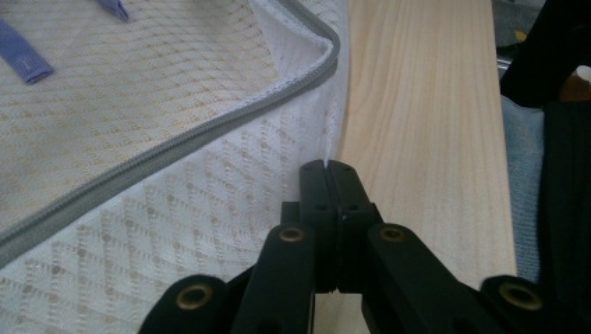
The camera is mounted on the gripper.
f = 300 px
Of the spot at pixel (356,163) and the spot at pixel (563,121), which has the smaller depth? the spot at pixel (356,163)
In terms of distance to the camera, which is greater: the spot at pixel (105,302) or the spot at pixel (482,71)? the spot at pixel (482,71)
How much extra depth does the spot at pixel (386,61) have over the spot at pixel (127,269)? around 55mm
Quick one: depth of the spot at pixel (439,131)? around 134mm
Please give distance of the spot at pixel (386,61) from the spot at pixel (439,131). around 44mm
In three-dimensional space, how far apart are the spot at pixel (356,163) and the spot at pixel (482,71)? around 89mm
